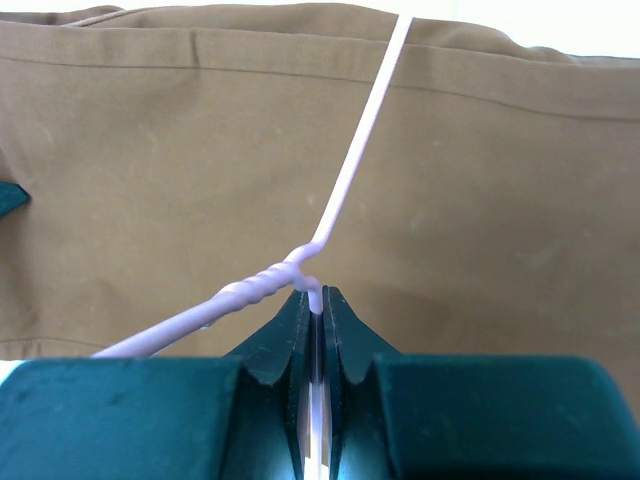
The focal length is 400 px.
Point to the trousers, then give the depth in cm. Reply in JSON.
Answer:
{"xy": [499, 200], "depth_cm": 19.7}

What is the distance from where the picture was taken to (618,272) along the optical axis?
18.3 cm

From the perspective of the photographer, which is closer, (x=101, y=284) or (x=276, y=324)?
(x=276, y=324)

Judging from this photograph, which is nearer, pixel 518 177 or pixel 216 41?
pixel 518 177

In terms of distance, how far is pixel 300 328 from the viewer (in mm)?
103

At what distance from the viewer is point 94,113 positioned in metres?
0.274

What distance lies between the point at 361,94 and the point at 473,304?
12.7 cm

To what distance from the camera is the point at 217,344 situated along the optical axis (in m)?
0.248

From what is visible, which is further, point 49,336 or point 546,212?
point 49,336

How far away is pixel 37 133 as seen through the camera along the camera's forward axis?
11.52 inches

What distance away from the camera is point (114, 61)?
264mm

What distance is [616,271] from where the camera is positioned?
18.3 centimetres

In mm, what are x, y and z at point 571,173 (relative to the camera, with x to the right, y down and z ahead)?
(121, -31, 186)

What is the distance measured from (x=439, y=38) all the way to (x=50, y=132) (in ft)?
0.905

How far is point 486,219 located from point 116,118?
24.5 centimetres

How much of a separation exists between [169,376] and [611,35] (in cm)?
22.9

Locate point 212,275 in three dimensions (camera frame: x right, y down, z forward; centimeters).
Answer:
(-6.7, 2.4, 25.3)

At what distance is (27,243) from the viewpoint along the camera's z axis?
0.997ft

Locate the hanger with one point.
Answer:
[347,178]
